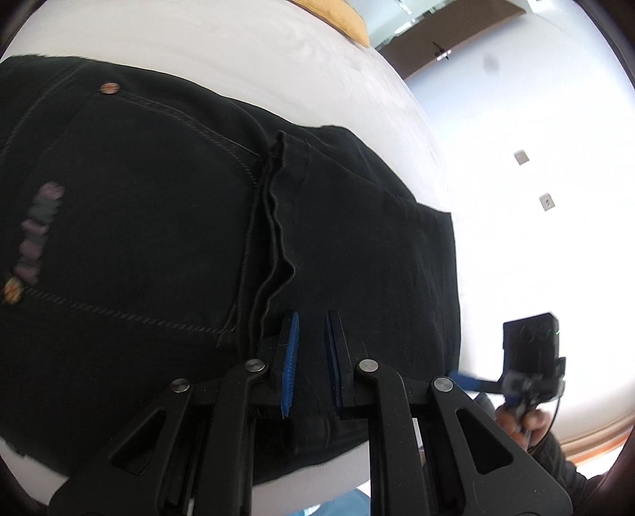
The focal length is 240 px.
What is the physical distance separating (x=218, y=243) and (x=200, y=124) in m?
0.08

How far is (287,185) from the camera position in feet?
0.52

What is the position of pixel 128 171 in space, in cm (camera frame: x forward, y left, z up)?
(10.3, 10.4, 5.0)

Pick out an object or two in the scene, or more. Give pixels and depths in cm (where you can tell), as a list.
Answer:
- black pants [159,222]: 11.5 cm
- bed [246,52]
- copper rivet [110,87]

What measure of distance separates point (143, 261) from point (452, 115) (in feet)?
7.34

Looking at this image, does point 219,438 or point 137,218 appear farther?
point 137,218

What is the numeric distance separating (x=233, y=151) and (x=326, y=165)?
0.242 ft

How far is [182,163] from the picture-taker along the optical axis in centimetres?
12.1

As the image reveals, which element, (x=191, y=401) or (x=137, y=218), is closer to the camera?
(x=191, y=401)

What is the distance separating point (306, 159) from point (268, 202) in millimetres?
49

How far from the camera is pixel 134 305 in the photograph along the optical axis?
0.10m

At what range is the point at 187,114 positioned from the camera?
0.13m

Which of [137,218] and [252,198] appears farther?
[252,198]

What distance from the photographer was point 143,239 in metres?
0.11

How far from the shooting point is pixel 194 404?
61 mm

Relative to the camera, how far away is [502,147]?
120.6cm

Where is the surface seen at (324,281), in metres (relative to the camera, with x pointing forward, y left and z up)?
(0.163, -0.008, -0.013)

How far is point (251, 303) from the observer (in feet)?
0.45
